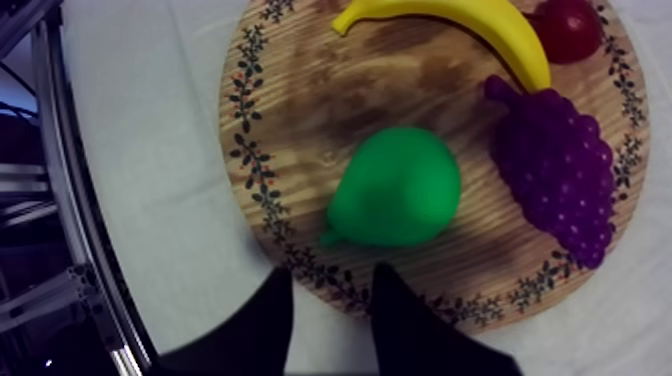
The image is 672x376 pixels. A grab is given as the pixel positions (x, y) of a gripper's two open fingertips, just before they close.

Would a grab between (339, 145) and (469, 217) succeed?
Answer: Yes

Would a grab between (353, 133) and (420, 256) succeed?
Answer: Yes

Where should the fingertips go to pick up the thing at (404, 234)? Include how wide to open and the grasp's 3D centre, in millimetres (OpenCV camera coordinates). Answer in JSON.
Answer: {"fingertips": [[332, 243], [456, 148]], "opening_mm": 90, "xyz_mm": [27, 4, 219]}

